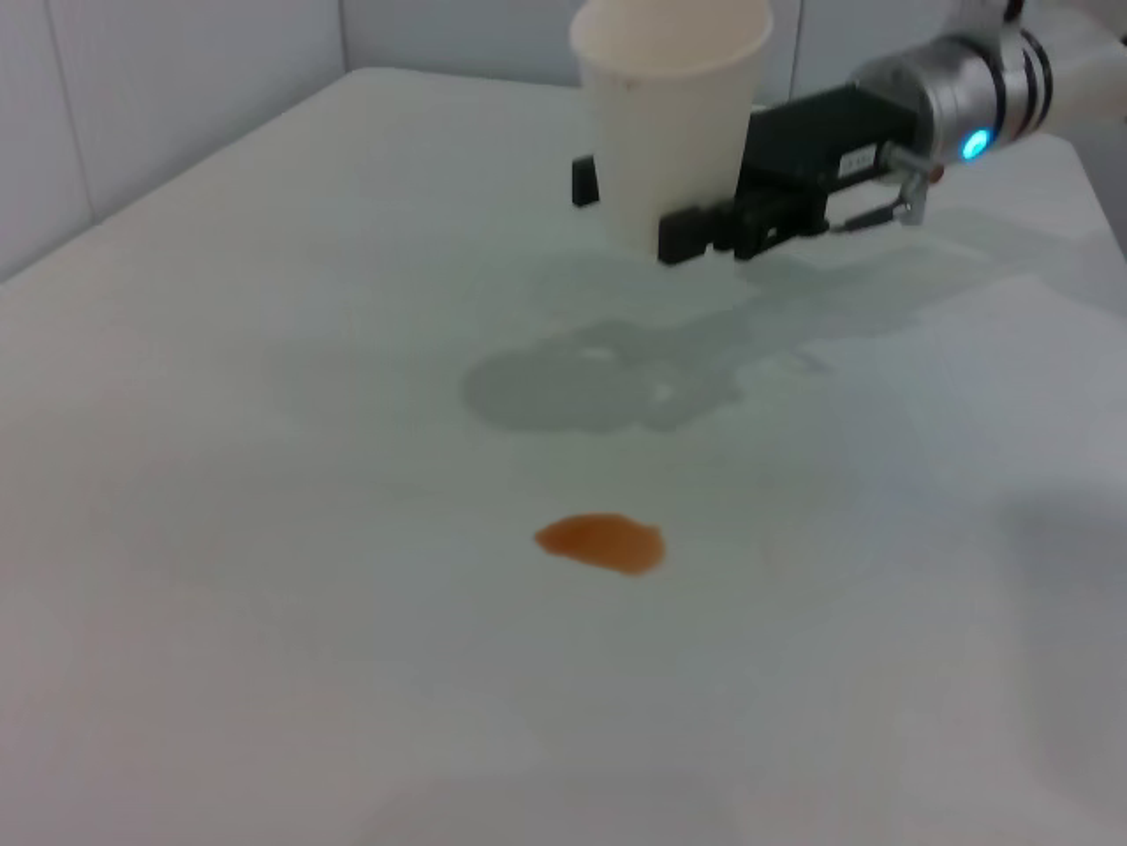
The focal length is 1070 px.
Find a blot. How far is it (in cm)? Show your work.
Position in the image: (599, 541)
Endpoints: (548, 525), (665, 554)
Apparent span = √((665 - 548)² + (554 - 525)²) = 121 px
Real span ≈ 4.5 cm
Depth = focal length · real span / apparent span = 1070 · 4.5 / 121 = 39.8 cm
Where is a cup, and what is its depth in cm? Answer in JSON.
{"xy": [670, 115], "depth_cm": 36.7}
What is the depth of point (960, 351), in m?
0.542
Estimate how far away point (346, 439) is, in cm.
45.1
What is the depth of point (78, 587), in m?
0.367
